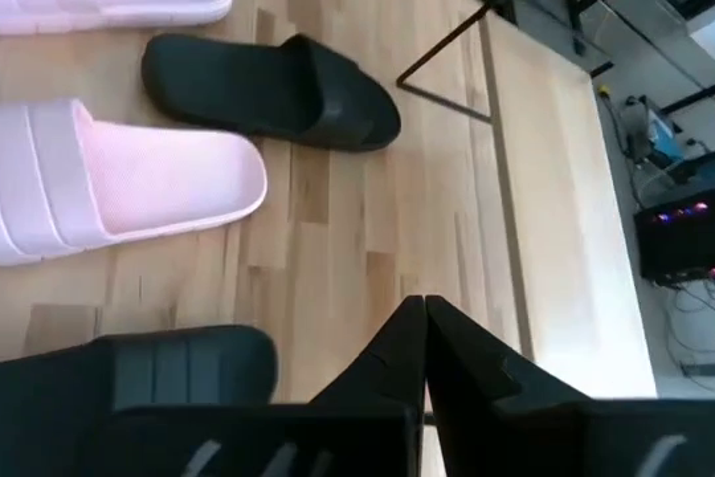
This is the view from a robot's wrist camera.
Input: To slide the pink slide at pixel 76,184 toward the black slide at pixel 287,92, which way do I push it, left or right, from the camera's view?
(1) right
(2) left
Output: (1)
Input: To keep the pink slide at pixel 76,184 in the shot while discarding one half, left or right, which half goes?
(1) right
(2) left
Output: (1)
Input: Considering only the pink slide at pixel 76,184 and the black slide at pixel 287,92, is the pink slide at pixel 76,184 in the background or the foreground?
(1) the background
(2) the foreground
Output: (2)
